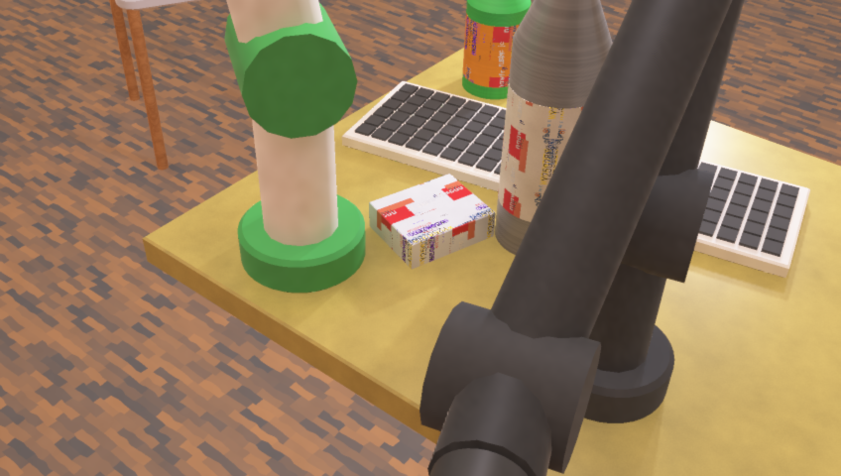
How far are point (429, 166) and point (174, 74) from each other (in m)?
1.983

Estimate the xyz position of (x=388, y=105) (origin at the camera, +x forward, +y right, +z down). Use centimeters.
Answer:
(92.4, -3.4, -13.9)

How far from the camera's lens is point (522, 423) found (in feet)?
1.348

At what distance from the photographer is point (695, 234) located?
20.22 inches

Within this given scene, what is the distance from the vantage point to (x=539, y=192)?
713mm

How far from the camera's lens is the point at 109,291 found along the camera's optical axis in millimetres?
1886

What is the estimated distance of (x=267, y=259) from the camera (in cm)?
69.9

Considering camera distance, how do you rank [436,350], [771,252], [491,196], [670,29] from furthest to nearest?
[491,196]
[771,252]
[670,29]
[436,350]

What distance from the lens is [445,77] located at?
3.312 feet

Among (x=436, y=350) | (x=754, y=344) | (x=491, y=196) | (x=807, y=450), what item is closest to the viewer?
(x=436, y=350)

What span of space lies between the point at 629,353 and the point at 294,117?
0.284 meters

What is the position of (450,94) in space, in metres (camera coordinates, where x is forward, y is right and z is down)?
(0.951, 0.033, -0.155)

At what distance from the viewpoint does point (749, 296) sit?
727 mm

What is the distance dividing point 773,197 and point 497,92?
1.025ft

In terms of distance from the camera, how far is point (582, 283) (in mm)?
456

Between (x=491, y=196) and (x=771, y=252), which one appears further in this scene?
(x=491, y=196)

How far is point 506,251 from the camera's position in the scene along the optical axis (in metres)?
0.766

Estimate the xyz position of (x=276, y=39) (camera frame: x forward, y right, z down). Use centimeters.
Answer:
(58.4, -9.6, -13.2)

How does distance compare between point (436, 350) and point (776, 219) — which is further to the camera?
point (776, 219)

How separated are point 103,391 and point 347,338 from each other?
1.148 metres

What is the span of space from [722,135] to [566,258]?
53.9 centimetres

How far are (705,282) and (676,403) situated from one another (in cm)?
14.4
